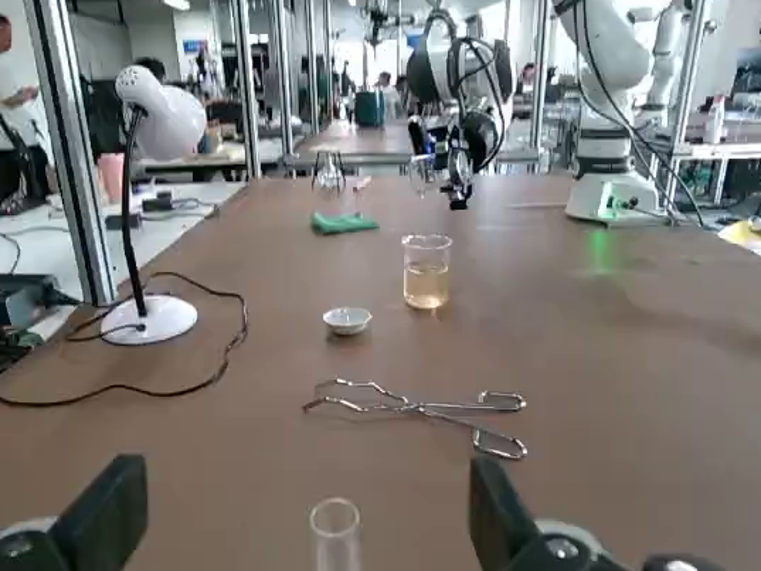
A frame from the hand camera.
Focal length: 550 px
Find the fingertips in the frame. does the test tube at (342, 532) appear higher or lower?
lower
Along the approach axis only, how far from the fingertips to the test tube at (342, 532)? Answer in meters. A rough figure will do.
approx. 0.16m
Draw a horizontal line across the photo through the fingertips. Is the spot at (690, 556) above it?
no
